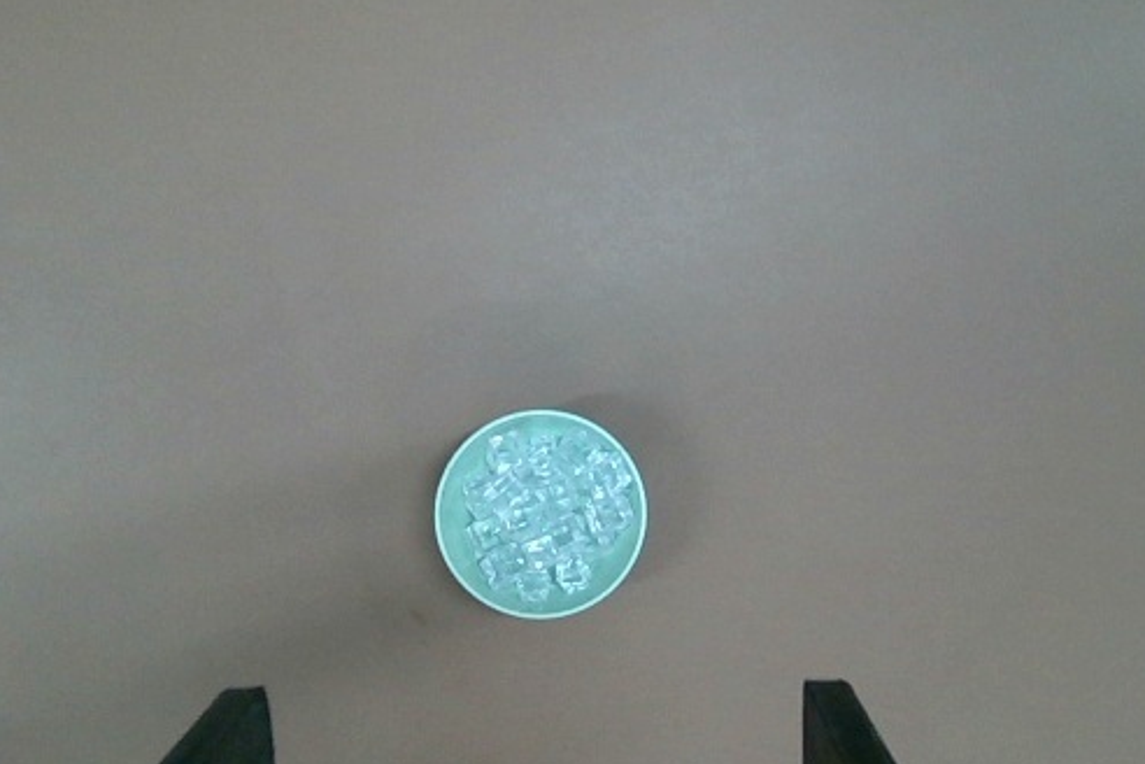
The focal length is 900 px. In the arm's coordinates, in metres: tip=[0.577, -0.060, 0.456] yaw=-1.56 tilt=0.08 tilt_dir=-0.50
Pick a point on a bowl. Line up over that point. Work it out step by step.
Bowl: at (459, 550)
Where the gripper would land: (552, 432)
Error right in the picture ~ -0.062 m
Error up in the picture ~ -0.075 m
Picture right, in the arm's axes = (cos(yaw), sin(yaw)) = (cos(-1.56), sin(-1.56)) = (0.011, -1.000)
Picture up, in the arm's axes = (-sin(yaw), cos(yaw)) = (1.000, 0.011)
Move = error right * picture right + error up * picture up = -0.062 * (0.011, -1.000) + (-0.075) * (1.000, 0.011) = (-0.076, 0.061) m
Target = tip + move = (0.577, -0.060) + (-0.076, 0.061) = (0.501, 0.001) m
Distance to move = sqrt((-0.076)**2 + 0.061**2) = 0.097 m
Lined up before the move (within 0.02 m)? 0.097 >= 0.02, so no
